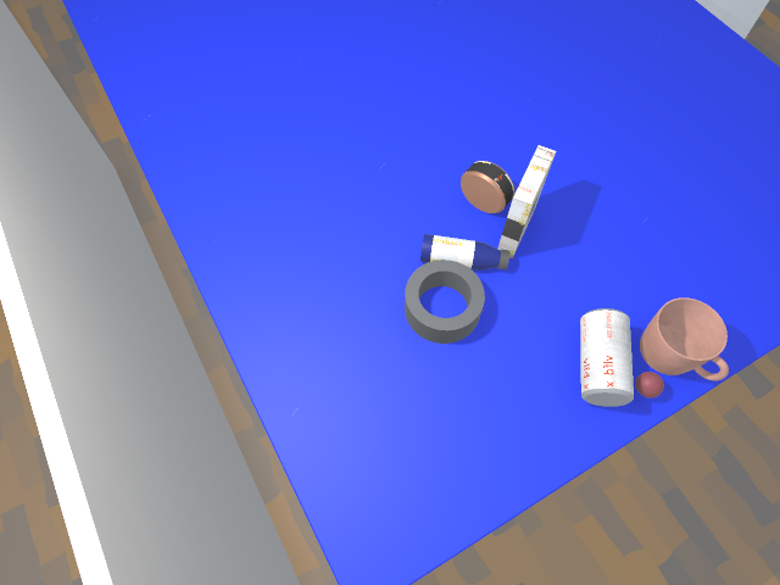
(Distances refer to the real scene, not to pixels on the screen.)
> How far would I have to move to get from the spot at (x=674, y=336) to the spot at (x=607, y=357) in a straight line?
~6 inches
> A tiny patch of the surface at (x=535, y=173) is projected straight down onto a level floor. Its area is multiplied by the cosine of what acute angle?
~0 degrees
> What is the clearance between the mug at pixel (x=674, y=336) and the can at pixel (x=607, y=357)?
~1 inch
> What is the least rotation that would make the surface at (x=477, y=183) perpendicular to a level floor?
~1 degree
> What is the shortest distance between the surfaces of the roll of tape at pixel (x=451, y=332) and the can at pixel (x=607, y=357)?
~6 inches
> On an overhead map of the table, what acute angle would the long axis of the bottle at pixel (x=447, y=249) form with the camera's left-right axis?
~10 degrees
